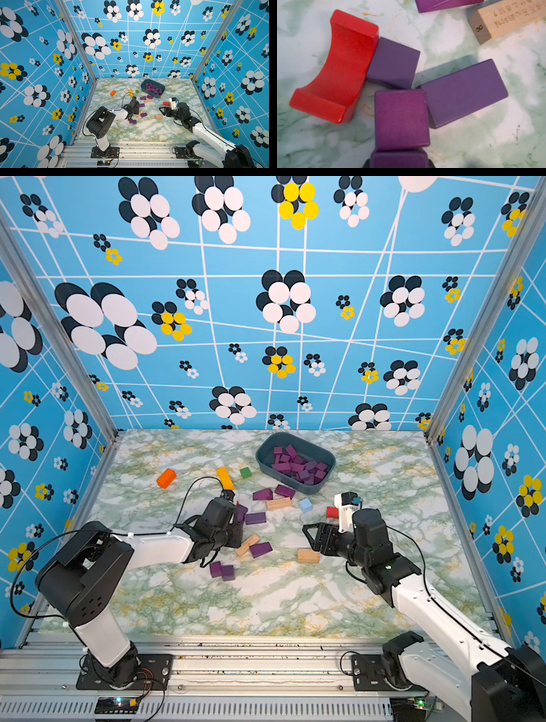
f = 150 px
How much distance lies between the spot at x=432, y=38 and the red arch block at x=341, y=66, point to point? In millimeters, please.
77mm.

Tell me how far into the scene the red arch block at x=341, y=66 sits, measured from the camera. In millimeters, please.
96mm.

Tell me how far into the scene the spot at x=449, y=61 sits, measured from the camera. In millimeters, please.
131mm.

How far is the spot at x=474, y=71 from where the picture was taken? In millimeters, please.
117mm.

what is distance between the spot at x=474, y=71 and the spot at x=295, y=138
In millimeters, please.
131mm.

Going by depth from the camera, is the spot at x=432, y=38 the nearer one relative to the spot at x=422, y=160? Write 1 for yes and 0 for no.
0

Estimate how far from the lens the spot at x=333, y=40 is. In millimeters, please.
94mm.

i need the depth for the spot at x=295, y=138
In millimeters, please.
93mm.

